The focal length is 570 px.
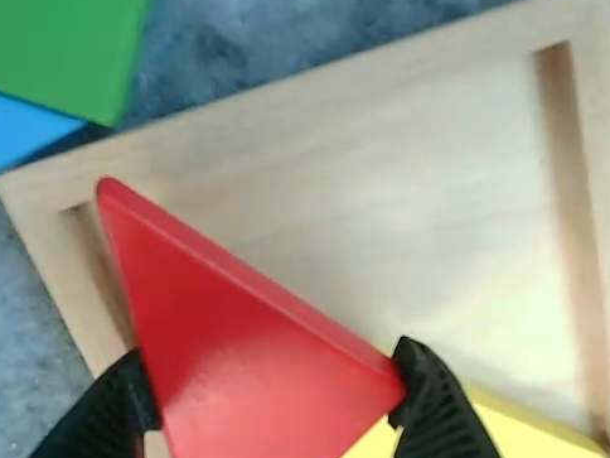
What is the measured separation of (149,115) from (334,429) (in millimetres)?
71

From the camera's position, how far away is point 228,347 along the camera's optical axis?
10.0cm

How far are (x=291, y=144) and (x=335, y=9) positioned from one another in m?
0.026

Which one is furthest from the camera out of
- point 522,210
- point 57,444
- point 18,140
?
point 522,210

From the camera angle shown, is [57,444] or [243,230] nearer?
[57,444]

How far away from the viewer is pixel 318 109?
0.110 m

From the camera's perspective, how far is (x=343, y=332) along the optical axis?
102 millimetres

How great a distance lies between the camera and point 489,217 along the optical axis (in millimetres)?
124

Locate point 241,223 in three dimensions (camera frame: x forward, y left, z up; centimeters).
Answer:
(12.0, 1.3, 0.1)

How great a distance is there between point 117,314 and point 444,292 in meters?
0.073

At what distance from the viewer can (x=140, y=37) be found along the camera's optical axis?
0.339 feet

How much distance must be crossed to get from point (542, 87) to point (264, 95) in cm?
5.6

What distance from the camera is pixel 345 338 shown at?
10.1 centimetres

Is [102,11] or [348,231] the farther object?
[348,231]

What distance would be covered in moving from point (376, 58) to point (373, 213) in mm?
32

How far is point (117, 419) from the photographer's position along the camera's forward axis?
92mm

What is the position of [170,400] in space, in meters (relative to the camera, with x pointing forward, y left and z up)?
(0.105, 0.025, -0.032)

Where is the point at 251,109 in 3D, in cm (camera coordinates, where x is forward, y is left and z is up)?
(10.8, 1.0, 2.2)

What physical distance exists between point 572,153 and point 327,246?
0.053 m

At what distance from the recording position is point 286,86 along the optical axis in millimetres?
107

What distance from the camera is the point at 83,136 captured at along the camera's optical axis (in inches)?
4.41

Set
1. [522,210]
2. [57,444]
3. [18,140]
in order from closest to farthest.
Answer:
[57,444] → [18,140] → [522,210]
